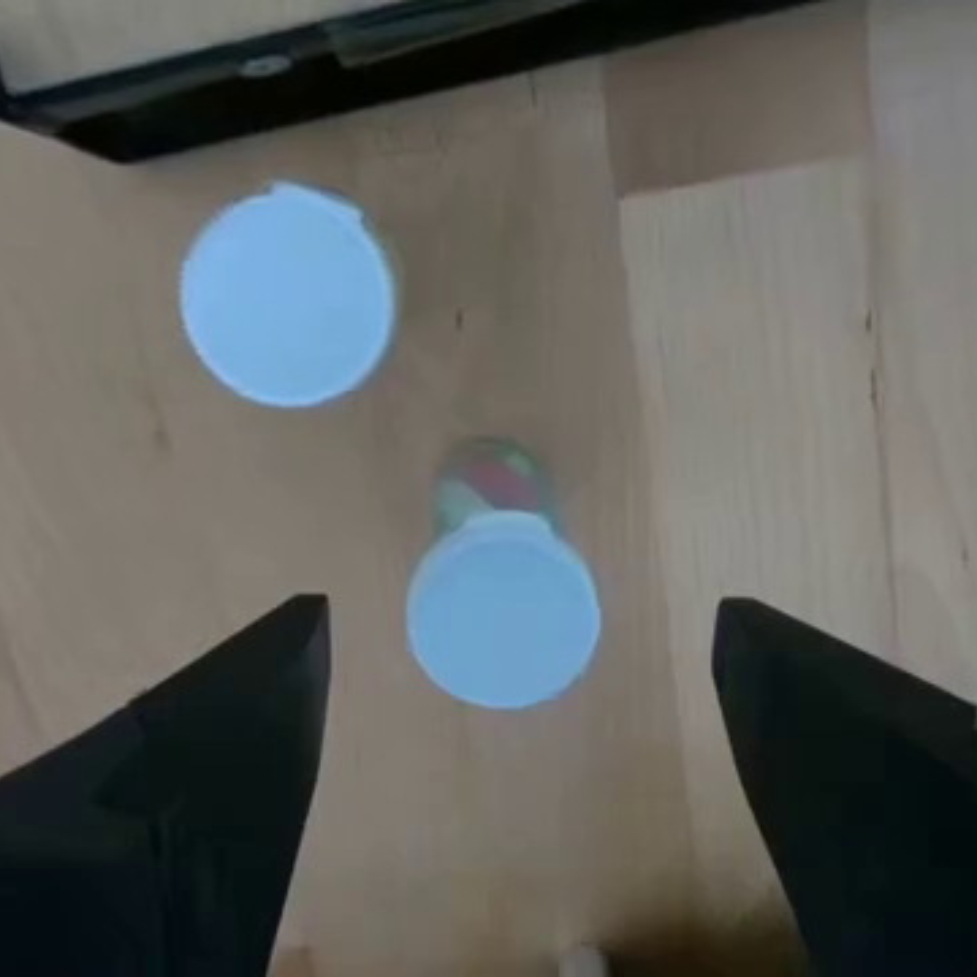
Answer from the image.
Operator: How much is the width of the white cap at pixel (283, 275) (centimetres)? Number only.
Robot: 2.6
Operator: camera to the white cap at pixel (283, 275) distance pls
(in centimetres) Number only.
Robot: 10.5
